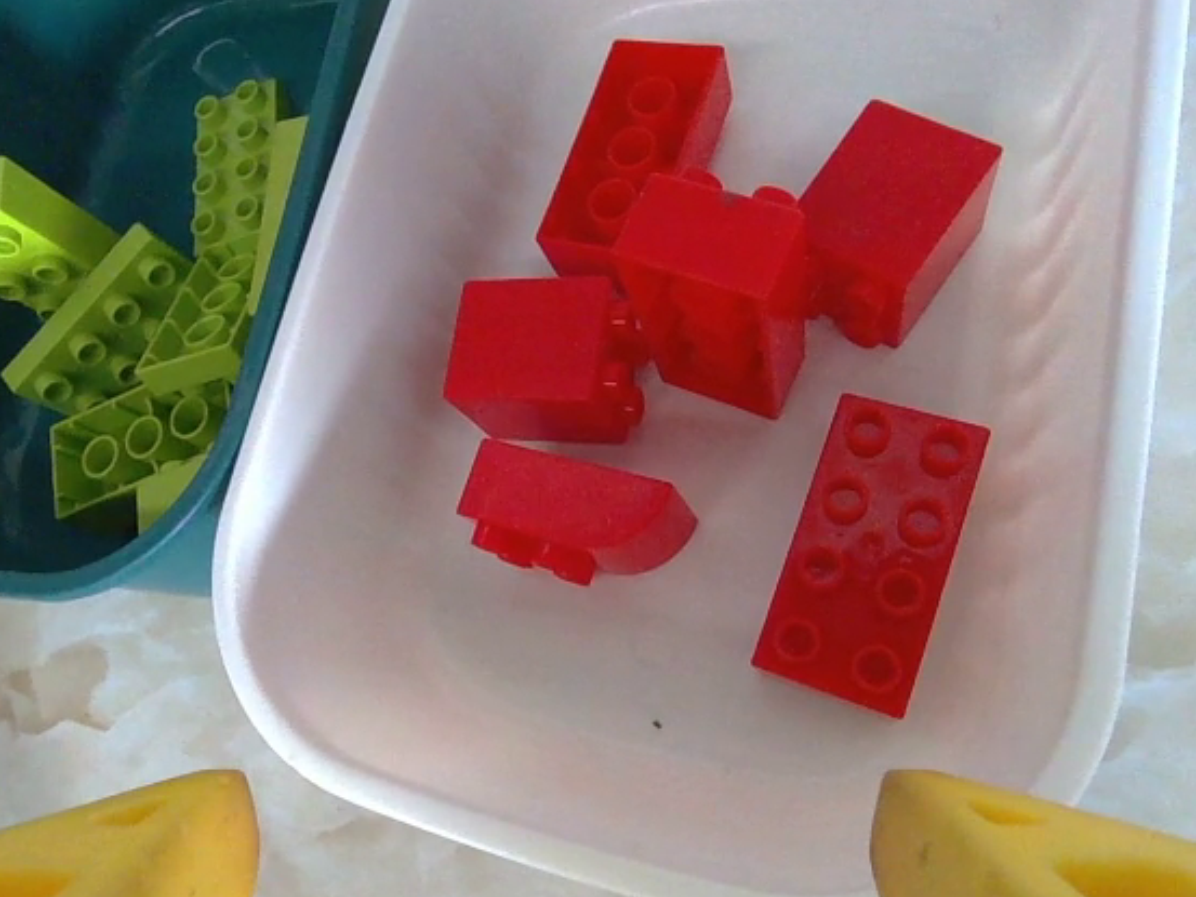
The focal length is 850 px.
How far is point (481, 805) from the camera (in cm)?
14.8
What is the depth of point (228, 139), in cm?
28.6
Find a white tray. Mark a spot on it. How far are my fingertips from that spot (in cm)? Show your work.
Where the fingertips would meet: at (566, 814), depth ≈ 9.3 cm
White tray: at (476, 699), depth ≈ 21.7 cm
Forward = object depth - fingertip depth = 21.7 - 9.3 = 12.4 cm
Right of the fingertips ≈ -2.2 cm
Down from the fingertips ≈ 1.7 cm
Straight-line distance = √(forward² + right² + down²) = √(12.4² + (-2.2)² + 1.7²) = 12.7 cm
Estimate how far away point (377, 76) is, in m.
0.197
